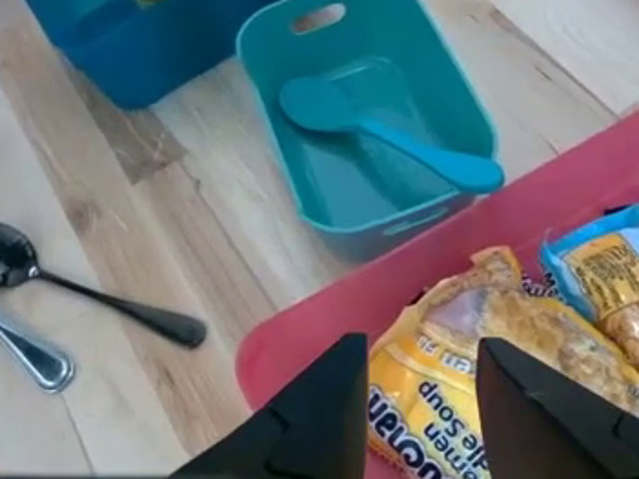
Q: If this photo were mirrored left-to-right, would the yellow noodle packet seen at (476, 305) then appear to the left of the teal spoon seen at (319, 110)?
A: yes
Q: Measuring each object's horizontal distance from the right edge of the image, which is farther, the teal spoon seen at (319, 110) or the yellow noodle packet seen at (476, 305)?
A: the teal spoon
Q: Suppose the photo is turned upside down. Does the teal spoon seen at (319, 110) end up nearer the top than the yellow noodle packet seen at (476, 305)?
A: no
